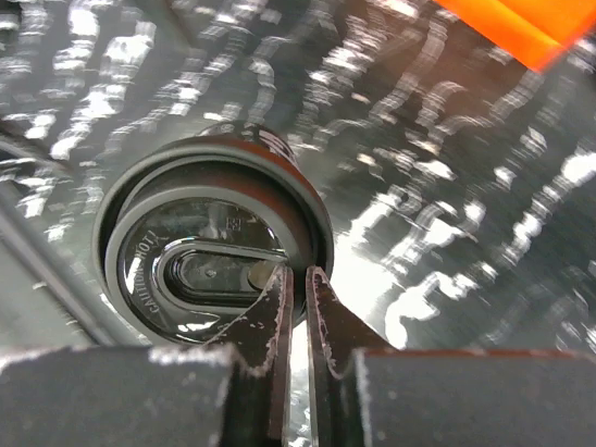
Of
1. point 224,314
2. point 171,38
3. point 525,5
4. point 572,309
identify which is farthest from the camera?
point 572,309

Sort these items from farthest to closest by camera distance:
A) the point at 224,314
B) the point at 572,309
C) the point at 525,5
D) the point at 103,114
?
the point at 103,114 > the point at 572,309 > the point at 525,5 > the point at 224,314

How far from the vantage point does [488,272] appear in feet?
1.05

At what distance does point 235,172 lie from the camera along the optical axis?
140mm

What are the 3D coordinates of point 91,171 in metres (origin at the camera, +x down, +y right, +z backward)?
(-0.048, -0.191, -0.396)

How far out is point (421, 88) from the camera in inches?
12.72

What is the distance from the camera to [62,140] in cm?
40.1

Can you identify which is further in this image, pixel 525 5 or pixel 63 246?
pixel 63 246

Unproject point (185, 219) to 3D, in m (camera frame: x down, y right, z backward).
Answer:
(-0.001, -0.037, -0.143)

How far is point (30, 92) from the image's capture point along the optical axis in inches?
15.98

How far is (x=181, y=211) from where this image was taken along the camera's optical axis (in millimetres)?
142

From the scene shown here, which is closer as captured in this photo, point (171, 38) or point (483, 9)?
point (171, 38)

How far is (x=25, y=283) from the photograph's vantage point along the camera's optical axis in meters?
0.42

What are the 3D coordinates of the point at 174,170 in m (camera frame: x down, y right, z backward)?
(-0.018, -0.041, -0.143)

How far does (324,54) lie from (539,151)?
179 millimetres

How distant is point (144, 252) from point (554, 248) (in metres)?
0.29

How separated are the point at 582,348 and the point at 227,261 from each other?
0.962 ft

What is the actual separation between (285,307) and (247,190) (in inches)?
1.64

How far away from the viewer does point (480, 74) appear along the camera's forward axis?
1.025 feet

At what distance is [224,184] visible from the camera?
0.442 feet

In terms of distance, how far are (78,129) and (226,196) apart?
1.077 ft

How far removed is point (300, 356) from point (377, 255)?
107mm

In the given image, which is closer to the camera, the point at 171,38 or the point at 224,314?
the point at 224,314
